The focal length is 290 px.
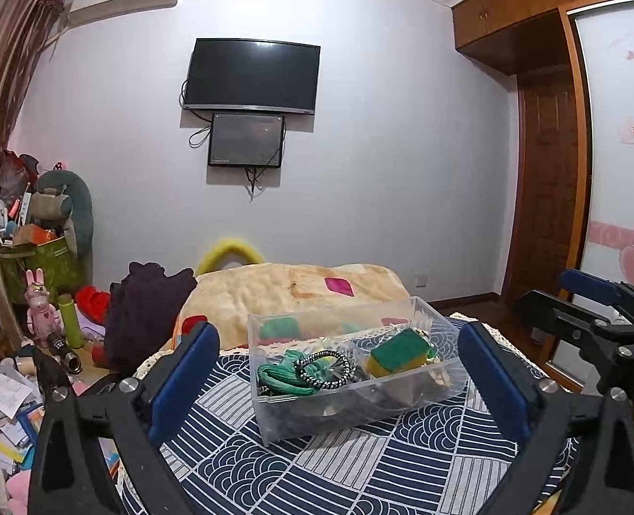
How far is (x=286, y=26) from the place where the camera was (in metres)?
1.32

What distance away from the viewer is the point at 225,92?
1.31 meters

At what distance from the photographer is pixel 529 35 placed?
1033mm

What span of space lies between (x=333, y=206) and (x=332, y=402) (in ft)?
4.97

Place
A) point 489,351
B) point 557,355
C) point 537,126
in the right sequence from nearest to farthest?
point 489,351 < point 557,355 < point 537,126

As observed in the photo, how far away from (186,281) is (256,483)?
75.0 cm

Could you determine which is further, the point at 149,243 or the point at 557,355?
the point at 149,243

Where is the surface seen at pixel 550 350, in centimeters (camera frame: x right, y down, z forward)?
(121.9, 52.3, 110.8)

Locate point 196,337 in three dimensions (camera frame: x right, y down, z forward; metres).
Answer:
(-0.046, 0.031, 0.101)

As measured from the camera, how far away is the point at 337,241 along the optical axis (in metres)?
1.77

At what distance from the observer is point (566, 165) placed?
4.621 ft

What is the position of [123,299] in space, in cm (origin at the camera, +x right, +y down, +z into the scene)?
(-54.5, 12.5, 67.8)

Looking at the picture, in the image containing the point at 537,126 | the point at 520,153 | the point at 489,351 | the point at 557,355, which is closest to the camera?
the point at 489,351

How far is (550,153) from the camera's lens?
1.54m

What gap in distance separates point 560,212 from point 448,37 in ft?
5.17

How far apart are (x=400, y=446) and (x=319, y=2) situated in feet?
6.90

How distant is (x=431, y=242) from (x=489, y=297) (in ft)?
2.96

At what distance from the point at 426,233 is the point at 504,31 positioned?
1559mm

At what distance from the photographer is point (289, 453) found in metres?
0.25

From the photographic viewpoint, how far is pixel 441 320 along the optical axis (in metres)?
0.36

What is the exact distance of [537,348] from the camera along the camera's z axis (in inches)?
56.45

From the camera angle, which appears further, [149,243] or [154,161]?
[149,243]

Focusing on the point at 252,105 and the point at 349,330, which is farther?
the point at 252,105
